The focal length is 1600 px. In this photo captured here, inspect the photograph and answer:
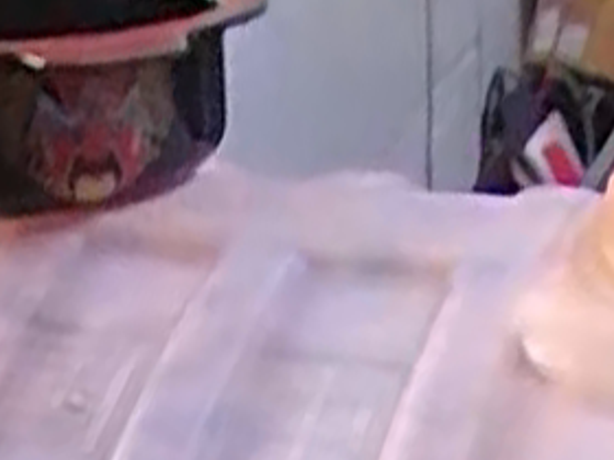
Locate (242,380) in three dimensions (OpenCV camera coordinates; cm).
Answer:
(-3.8, 8.9, 94.9)

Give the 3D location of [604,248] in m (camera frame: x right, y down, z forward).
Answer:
(0.181, 0.011, 0.965)

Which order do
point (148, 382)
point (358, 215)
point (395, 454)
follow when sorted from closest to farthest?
point (395, 454)
point (148, 382)
point (358, 215)

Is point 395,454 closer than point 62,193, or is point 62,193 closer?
point 395,454

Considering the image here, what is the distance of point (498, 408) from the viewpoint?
0.864 m

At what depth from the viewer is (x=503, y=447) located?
33.42 inches

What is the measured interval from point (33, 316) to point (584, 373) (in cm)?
33.6

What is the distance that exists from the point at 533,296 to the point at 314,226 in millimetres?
194

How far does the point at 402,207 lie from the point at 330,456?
249mm

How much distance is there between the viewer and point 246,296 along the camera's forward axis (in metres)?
1.038

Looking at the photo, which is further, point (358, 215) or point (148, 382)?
point (358, 215)

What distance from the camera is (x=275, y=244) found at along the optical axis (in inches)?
41.77

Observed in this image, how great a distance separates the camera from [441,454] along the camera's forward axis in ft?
2.820

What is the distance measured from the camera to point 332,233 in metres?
1.069

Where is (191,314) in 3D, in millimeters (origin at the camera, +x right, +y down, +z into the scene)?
(-70, 51, 980)

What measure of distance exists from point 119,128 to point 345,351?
0.226 metres

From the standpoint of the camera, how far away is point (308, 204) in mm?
1106

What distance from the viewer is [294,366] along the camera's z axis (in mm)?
951

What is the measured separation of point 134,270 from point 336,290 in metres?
0.128

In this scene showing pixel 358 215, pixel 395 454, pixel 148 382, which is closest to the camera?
pixel 395 454

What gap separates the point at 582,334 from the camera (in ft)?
2.973
